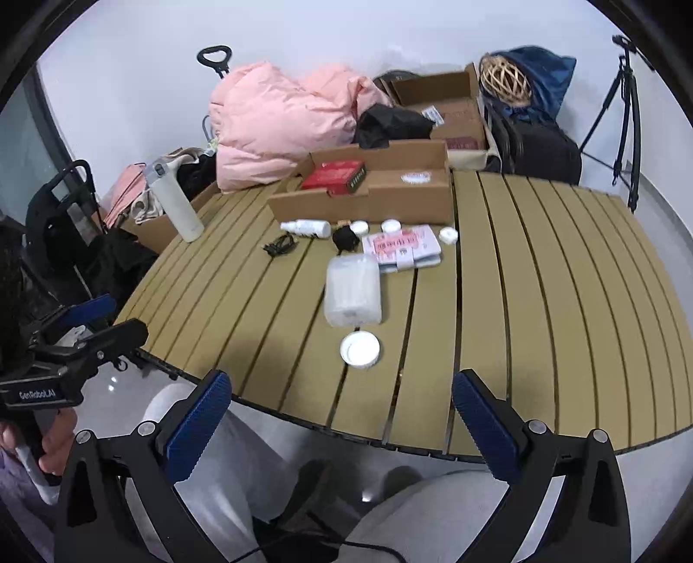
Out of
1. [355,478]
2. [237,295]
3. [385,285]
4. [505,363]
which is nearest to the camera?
[505,363]

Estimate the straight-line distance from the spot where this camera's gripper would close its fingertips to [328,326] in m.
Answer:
0.19

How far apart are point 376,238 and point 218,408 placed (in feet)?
1.06

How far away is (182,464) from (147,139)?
1.83 meters

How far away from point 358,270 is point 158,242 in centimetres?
95.7

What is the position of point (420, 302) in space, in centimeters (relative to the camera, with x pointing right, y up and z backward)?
(9.4, -1.1, -30.7)

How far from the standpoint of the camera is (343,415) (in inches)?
9.59

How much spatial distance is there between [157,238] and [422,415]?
1.08 meters

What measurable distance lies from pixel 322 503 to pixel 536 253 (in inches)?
28.52

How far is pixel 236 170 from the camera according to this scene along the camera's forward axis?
0.60 meters

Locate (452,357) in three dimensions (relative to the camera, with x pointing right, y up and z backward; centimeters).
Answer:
(11.4, -6.7, -25.3)

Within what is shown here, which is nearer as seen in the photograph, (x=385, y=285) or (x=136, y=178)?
(x=385, y=285)

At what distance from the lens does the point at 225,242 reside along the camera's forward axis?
1.680ft

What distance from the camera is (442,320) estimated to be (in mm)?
285

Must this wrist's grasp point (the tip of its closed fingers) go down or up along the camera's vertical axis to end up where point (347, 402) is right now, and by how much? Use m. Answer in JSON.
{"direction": "down", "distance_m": 0.073}

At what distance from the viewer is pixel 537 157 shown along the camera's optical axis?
0.51 m

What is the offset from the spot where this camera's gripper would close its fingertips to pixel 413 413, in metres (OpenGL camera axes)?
(0.067, -0.078, -0.099)

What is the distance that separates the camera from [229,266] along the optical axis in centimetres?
44.8

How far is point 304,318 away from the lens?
0.33 meters

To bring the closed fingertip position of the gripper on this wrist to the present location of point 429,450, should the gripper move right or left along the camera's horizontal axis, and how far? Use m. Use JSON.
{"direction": "right", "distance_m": 0.078}

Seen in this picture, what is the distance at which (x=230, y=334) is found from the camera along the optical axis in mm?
348

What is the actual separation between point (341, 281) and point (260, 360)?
138 mm

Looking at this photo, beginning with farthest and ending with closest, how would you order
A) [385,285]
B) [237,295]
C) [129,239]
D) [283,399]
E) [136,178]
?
[136,178], [129,239], [237,295], [385,285], [283,399]

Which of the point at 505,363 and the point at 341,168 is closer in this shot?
the point at 505,363

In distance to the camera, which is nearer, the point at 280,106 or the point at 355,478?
the point at 280,106

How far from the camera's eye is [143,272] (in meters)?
0.79

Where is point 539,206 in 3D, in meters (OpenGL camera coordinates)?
(0.353, 0.154, -0.362)
